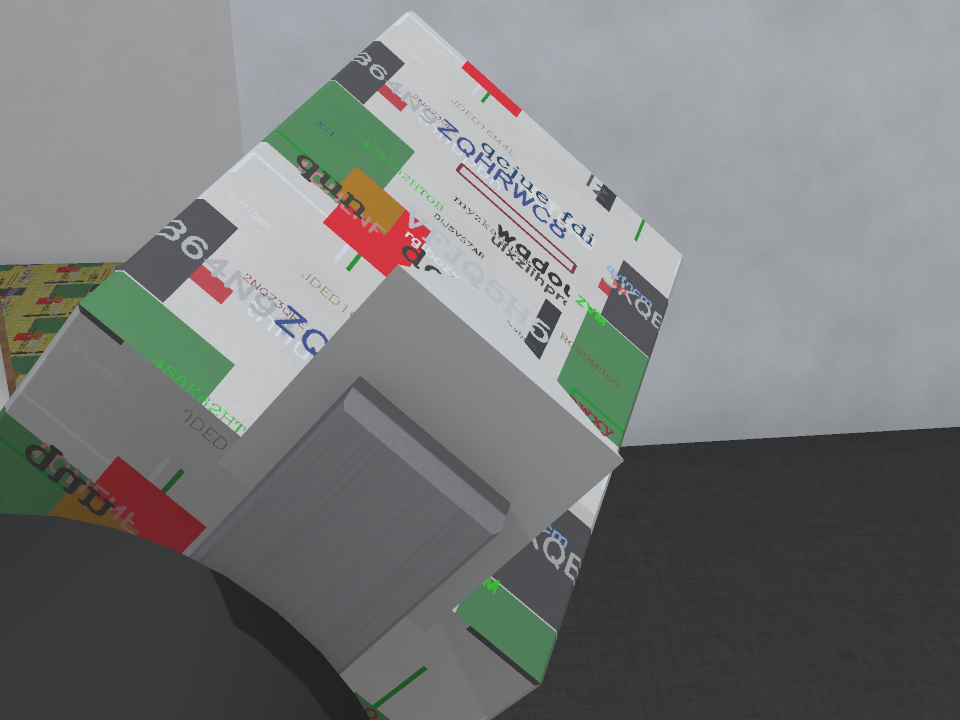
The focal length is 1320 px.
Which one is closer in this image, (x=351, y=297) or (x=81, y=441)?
(x=81, y=441)

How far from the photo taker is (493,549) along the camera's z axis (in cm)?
13.0

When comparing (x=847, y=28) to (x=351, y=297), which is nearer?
(x=351, y=297)

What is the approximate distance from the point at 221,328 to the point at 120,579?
0.05 m

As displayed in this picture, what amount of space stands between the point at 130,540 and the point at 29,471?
2.07 inches

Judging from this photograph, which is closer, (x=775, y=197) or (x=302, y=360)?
(x=302, y=360)

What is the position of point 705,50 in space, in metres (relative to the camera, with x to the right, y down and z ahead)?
(0.120, -0.165, 0.704)

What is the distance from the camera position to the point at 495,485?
12.7 centimetres

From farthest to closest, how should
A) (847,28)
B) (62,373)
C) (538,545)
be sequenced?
(847,28), (538,545), (62,373)

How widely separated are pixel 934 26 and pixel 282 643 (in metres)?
0.67

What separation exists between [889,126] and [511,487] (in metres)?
0.66

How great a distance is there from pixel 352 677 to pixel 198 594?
0.185 ft

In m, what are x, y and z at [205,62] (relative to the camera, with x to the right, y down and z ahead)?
(-0.633, -0.686, 3.037)

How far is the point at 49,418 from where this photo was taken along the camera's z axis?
0.17 m

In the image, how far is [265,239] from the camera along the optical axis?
18.8 cm

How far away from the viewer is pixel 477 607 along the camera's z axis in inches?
6.68

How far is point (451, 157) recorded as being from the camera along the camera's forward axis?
236mm

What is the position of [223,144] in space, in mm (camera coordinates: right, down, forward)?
(-606, -509, 3113)

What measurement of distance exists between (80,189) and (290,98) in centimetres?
261.9

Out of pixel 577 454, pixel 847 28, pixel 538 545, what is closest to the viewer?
pixel 577 454

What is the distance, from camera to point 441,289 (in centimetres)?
13.3

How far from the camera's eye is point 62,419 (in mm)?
168

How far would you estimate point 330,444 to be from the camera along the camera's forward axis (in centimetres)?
12.1
